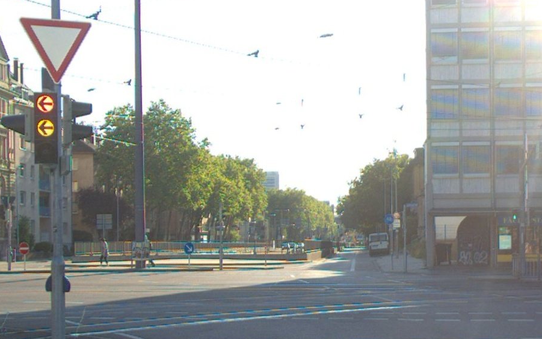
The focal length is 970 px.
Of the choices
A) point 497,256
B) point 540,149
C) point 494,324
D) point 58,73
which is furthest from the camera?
point 497,256

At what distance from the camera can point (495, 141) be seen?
54218 mm

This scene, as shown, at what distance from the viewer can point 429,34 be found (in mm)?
55359

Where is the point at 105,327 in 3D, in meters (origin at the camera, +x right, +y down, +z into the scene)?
(-2.92, 2.68, 17.53)

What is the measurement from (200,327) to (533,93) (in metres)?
40.8

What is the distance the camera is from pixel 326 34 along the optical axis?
19.1 metres

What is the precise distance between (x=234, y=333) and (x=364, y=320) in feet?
10.6

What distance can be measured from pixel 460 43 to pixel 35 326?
135 feet

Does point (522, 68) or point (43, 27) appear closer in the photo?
point (43, 27)

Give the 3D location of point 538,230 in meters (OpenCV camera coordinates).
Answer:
(15.24, 3.30, 54.14)

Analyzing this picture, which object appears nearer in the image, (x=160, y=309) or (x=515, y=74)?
(x=160, y=309)

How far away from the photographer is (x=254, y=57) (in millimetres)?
20671

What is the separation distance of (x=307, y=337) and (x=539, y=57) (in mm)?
42315

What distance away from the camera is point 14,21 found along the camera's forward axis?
11881mm

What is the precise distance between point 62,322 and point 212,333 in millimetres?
4152

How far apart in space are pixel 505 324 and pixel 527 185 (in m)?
32.8

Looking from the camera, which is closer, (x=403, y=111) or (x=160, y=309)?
(x=160, y=309)

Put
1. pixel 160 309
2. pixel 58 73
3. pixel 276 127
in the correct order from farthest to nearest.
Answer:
pixel 276 127 > pixel 160 309 > pixel 58 73

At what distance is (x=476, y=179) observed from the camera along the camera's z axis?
5439cm

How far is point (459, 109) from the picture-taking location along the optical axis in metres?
54.8

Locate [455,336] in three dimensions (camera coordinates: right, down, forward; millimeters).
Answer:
(3008, 2582, 15541)

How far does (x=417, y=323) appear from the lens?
58.1 ft

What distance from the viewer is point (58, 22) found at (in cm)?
1207
